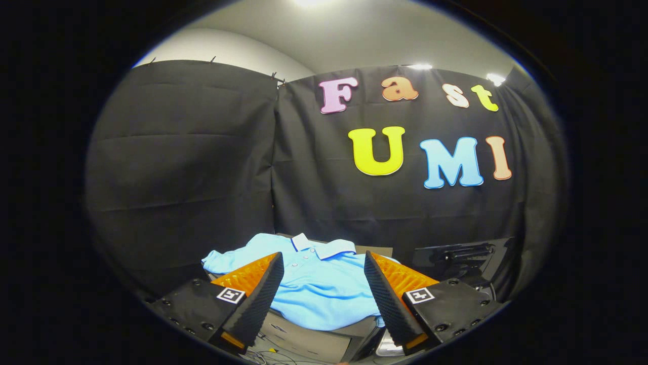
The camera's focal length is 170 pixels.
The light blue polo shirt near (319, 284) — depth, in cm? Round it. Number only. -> 22
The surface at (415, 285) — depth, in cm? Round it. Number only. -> 8
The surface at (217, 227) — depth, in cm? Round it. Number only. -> 67
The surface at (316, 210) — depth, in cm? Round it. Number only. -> 95
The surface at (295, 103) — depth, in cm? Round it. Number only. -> 95
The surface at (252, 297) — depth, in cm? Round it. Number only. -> 7
